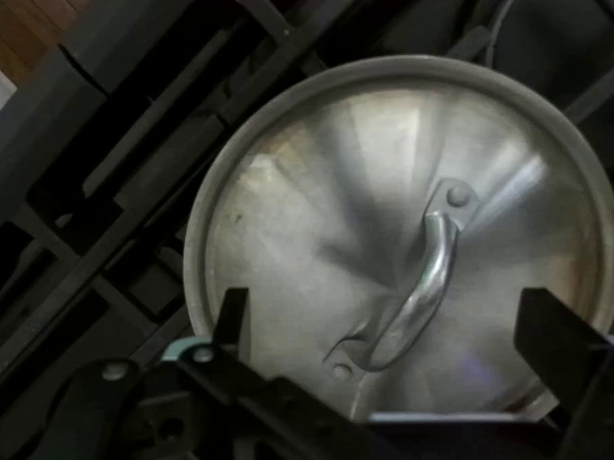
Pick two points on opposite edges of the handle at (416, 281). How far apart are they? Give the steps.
Physical size: about 8.9 cm
Opposite edges: (362, 368), (473, 191)
Size in pixels = sqrt((473 - 362)^2 + (368 - 191)^2) = 209 px
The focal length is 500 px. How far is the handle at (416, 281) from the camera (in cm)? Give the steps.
Depth = focal length * physical size / size in pixels = 500 * 8.9 / 209 = 21.3 cm
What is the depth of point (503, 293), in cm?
22.4
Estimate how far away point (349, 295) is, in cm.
22.7
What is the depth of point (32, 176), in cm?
23.7
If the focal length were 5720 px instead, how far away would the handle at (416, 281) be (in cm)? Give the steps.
Depth = focal length * physical size / size in pixels = 5720 * 8.9 / 209 = 243.6 cm
